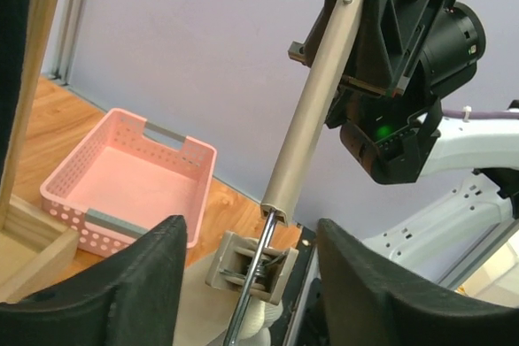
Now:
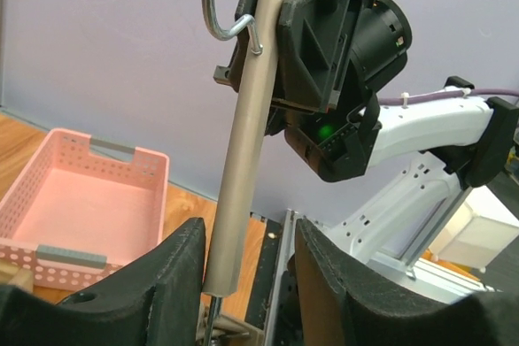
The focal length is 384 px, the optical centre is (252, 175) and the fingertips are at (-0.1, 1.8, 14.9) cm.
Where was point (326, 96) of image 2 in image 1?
[396, 79]
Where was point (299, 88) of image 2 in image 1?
[372, 64]
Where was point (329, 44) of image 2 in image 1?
[406, 31]
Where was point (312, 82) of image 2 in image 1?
[386, 58]
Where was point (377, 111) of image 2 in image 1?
[439, 117]
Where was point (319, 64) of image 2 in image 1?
[394, 46]
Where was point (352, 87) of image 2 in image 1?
[417, 90]
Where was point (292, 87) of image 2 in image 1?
[365, 63]
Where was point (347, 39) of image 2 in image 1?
[424, 30]
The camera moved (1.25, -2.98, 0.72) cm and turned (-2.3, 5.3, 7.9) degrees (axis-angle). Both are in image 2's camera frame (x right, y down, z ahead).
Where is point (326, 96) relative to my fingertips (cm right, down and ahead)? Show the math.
In image 1: (396, 79)
Lens distortion: small
Corrected for the turn = (396, 79) rotated by (2.3, -5.3, -7.9) degrees = (343, 49)
Disparity in y = 49 - 96 = -47 px
Pixels from centre = 49 - 175 = -126 px
Depth = (focal length * move down - pixels from centre * move ahead) / disparity = (384 * (-2.98) - (-126) * 0.72) / (-47) = (-1144.32 - (-90.72)) / (-47) = -1053.6 / (-47) = 22.4 cm
Right of the camera = (x - centre x) * depth / focal length = (326 - 252) * 22.4 / 384 = 4.3 cm
Down from the camera = (y - centre y) * depth / focal length = (96 - 175) * 22.4 / 384 = -4.6 cm
From the fingertips = (right, down, depth) - fingertips = (4.3, -4.6, 22.4) - (-0.1, 1.8, 14.9) = (4.4, -6.4, 7.5) cm
Would closing now pinch that exact spot? no
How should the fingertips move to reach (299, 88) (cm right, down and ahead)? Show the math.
In image 1: (372, 64)
Lens distortion: small
Corrected for the turn = (372, 64) rotated by (2.3, -5.3, -7.9) degrees = (318, 37)
Disparity in y = 37 - 88 = -51 px
Pixels from centre = 37 - 175 = -138 px
Depth = (focal length * move down - pixels from centre * move ahead) / disparity = (384 * (-2.98) - (-138) * 0.72) / (-51) = (-1144.32 - (-99.36)) / (-51) = -1044.96 / (-51) = 20.5 cm
Right of the camera = (x - centre x) * depth / focal length = (299 - 252) * 20.5 / 384 = 2.5 cm
Down from the camera = (y - centre y) * depth / focal length = (88 - 175) * 20.5 / 384 = -4.6 cm
From the fingertips = (right, down, depth) - fingertips = (2.5, -4.6, 20.5) - (-0.1, 1.8, 14.9) = (2.6, -6.4, 5.6) cm
Would closing now pinch that exact spot? no
